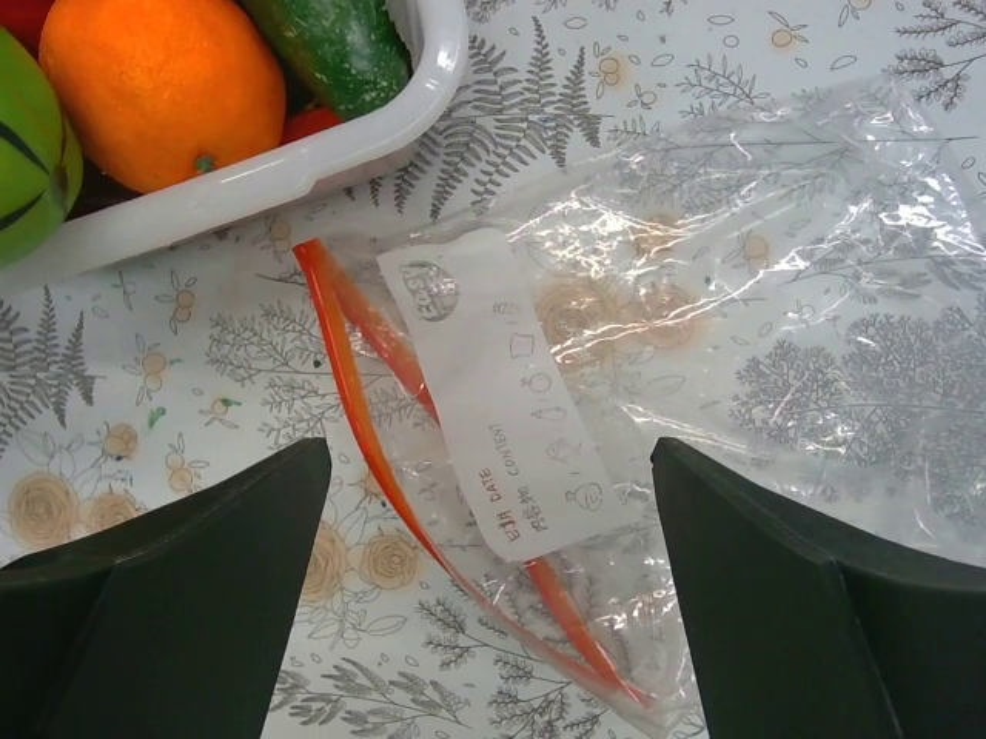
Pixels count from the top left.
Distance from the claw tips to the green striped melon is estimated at 0.149 metres.
